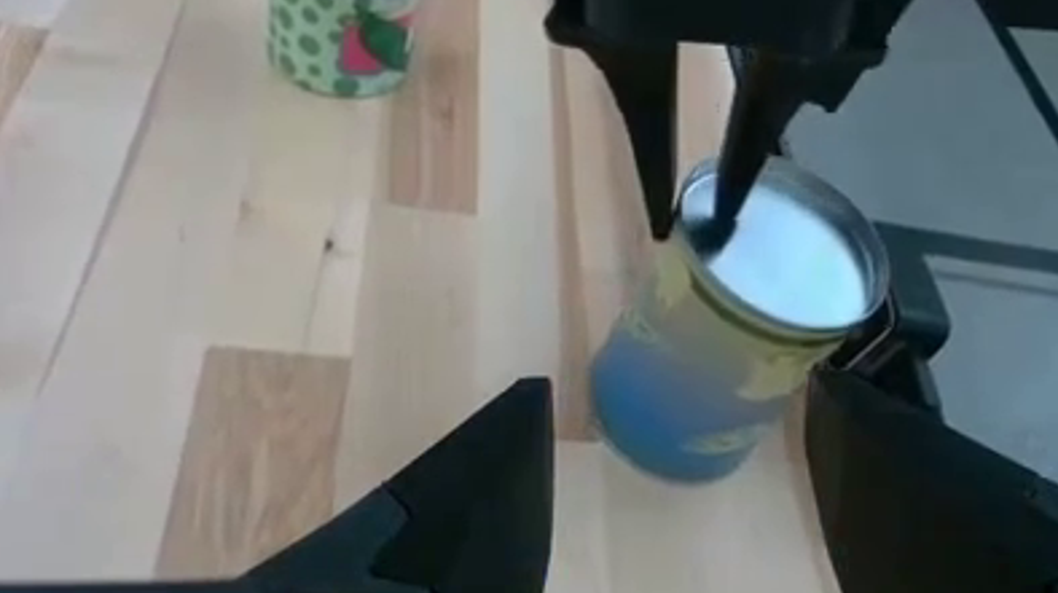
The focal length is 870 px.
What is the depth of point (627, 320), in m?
0.285
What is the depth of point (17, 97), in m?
0.330
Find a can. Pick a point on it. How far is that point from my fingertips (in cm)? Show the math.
Where the fingertips would meet: pixel (680, 413), depth ≈ 11.0 cm
Can: pixel (747, 304), depth ≈ 24.3 cm
Forward = object depth - fingertip depth = 24.3 - 11.0 = 13.3 cm
Right of the fingertips ≈ 3.1 cm
Down from the fingertips ≈ -0.7 cm
Distance = √(forward² + right² + down²) = √(13.3² + 3.1² + (-0.7)²) = 13.7 cm
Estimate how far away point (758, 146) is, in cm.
24.0
